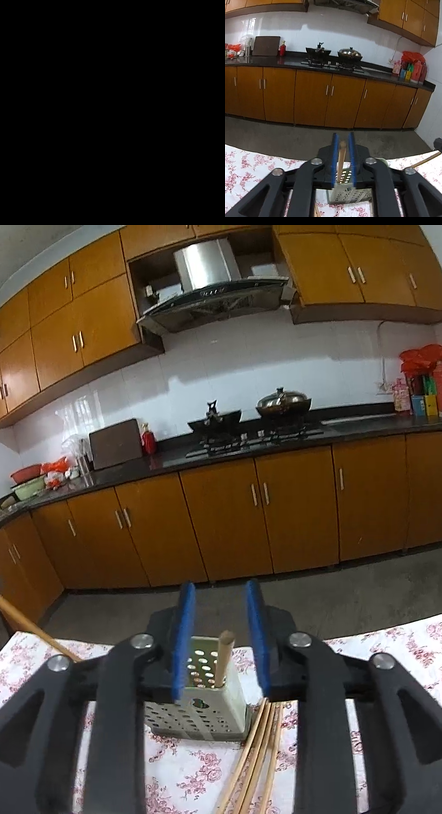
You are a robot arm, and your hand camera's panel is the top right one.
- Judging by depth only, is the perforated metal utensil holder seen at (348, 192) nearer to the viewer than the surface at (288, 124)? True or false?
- True.
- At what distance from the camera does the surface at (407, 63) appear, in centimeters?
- 170.6 cm.
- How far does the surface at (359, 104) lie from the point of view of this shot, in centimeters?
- 147.2 cm.
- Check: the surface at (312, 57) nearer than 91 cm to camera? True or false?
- False.
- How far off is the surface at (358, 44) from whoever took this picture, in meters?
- 1.653 m.
